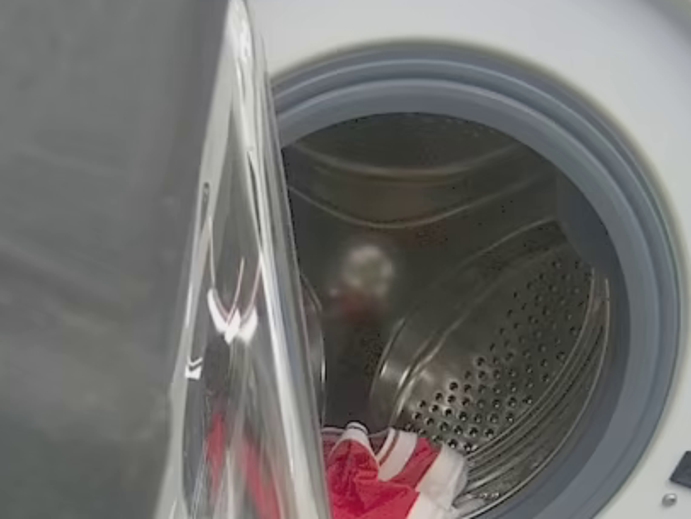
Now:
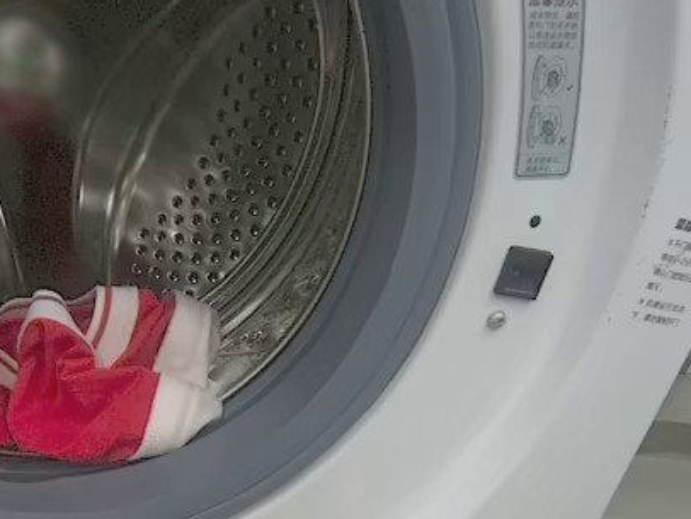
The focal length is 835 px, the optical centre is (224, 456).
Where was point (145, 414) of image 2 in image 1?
[403, 517]
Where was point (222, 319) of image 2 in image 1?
[474, 473]
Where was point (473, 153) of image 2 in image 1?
[665, 385]
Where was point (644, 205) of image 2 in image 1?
out of view
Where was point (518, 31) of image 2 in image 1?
out of view
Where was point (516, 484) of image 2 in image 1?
out of view
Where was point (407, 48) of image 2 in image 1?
[626, 314]
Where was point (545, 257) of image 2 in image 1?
out of view
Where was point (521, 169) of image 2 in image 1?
out of view
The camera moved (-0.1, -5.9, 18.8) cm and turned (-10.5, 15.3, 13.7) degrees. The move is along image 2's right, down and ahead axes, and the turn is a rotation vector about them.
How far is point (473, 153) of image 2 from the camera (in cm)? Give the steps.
In image 1: (665, 385)
Lens distortion: small
With the camera's turn undone = (665, 385) rotated by (10.5, -15.3, -13.7) degrees = (379, 168)
Disparity in x = 379 - 473 = -94 px
Pixels from centre = 379 - 224 = 155 px
Depth = (focal length × move right - pixels from centre × move ahead) / disparity = (835 × (-0.1) - 155 × 18.8) / (-94) = (-83.5 - 2914) / (-94) = -2997.5 / (-94) = 31.9 cm
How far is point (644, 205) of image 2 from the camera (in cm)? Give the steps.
In image 1: out of view, so can't triangulate
Depth by eye ≈ 33.0 cm
